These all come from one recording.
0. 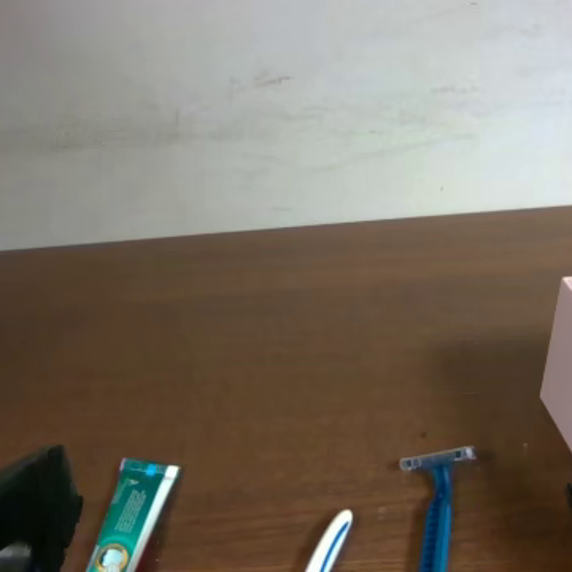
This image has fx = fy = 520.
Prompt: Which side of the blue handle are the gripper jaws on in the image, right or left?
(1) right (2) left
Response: (2) left

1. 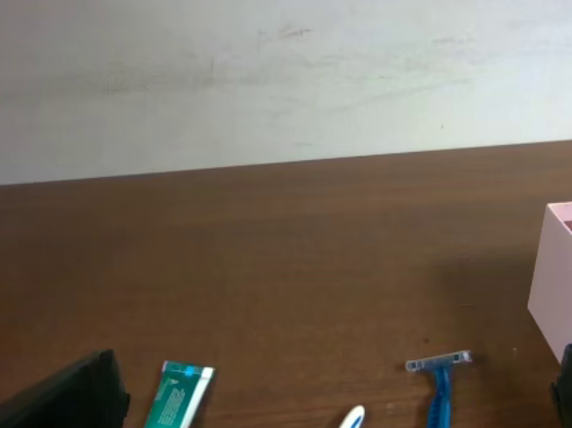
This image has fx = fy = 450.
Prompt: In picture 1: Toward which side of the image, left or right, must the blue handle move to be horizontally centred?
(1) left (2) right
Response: (1) left

